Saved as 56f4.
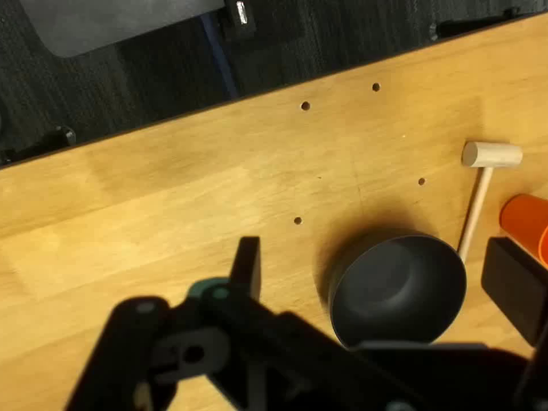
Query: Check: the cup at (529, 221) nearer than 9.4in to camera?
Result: no
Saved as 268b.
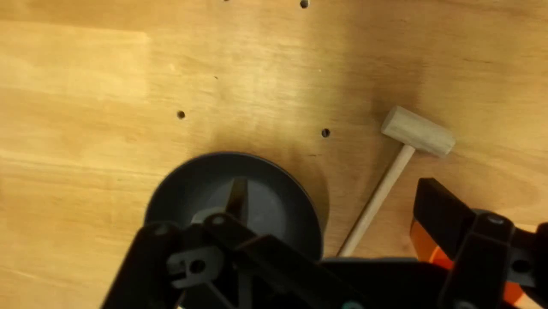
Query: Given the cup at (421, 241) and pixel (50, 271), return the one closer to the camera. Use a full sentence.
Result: Between the cup at (421, 241) and pixel (50, 271), the one closer to the camera is the cup at (421, 241).
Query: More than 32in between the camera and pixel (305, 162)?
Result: no
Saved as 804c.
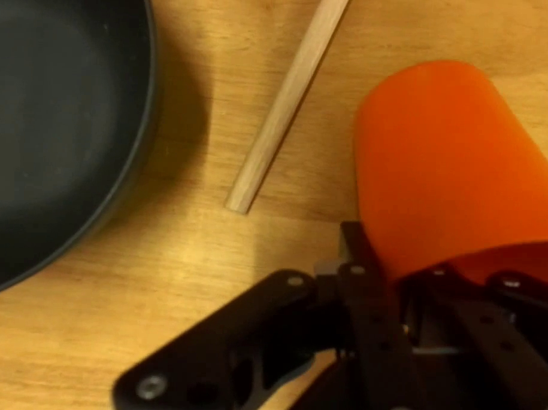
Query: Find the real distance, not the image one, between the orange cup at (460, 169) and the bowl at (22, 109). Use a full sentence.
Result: The Euclidean distance from the orange cup at (460, 169) to the bowl at (22, 109) measures 8.0in.
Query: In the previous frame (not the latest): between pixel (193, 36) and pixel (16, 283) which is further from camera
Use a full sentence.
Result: Given pixel (193, 36) and pixel (16, 283), the farther one from the lens is pixel (16, 283).
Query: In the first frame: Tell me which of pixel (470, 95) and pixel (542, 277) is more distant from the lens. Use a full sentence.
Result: Out of pixel (470, 95) and pixel (542, 277), the one further from the camera is pixel (470, 95).
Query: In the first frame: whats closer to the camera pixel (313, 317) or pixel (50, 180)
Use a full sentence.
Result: Between pixel (313, 317) and pixel (50, 180), the one closer to the camera is pixel (50, 180).
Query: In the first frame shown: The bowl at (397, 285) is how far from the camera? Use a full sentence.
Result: From where the picture was taken, the bowl at (397, 285) is about 21.3in away.
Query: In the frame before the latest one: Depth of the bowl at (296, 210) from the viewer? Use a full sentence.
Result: The distance between the lens and the bowl at (296, 210) is 12.9in.
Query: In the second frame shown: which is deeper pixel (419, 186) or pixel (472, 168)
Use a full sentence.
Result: Between pixel (419, 186) and pixel (472, 168), the more distant from the lens is pixel (472, 168).
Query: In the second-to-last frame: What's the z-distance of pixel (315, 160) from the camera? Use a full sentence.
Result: The distance between the lens and pixel (315, 160) is 13.3in.
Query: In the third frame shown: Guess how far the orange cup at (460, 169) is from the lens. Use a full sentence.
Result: Seen from the camera, the orange cup at (460, 169) lies at a depth of 5.3in.
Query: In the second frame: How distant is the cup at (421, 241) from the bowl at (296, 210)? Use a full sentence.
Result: Taking depth into account, the bowl at (296, 210) and the cup at (421, 241) are 4.8in apart.
